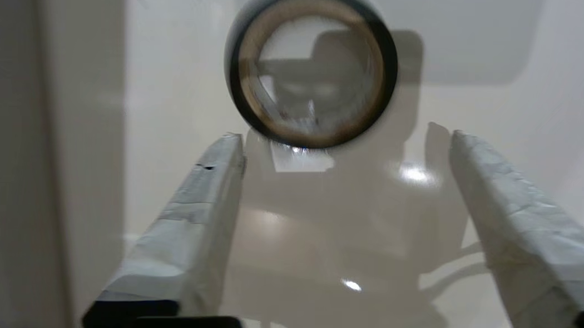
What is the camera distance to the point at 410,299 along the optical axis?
0.715ft

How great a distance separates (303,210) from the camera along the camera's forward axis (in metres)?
0.191

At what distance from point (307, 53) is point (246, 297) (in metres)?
0.154

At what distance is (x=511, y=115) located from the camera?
0.157 meters

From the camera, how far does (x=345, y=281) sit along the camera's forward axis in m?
0.214

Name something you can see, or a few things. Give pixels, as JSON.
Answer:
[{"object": "black ring-shaped tape roll", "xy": [311, 65]}]

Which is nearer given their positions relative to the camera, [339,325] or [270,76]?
[270,76]

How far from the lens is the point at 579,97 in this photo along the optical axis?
15.0 cm

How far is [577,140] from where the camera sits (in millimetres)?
160

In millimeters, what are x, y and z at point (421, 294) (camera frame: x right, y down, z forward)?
(78, 79, 215)

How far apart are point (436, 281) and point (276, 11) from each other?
171 millimetres

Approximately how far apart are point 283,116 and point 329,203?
0.180ft

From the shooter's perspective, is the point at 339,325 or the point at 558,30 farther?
the point at 339,325

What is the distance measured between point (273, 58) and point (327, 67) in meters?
0.023

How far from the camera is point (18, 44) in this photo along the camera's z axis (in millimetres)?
133

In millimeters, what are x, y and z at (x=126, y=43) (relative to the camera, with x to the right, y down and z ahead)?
(-68, -50, 153)

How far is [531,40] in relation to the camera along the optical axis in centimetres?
14.1

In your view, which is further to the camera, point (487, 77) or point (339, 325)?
point (339, 325)
